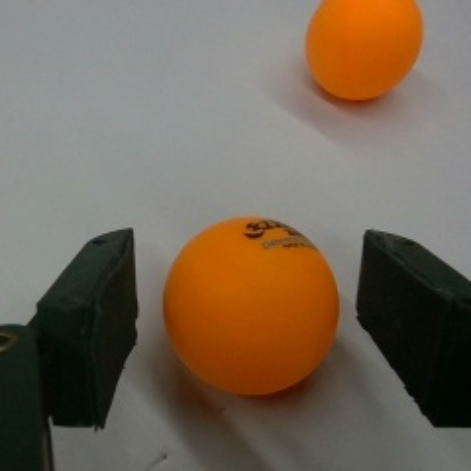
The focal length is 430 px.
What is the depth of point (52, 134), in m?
0.154
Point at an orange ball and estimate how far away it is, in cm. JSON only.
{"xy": [366, 32], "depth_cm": 13.7}
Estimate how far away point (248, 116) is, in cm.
16.0
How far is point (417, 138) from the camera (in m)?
0.155
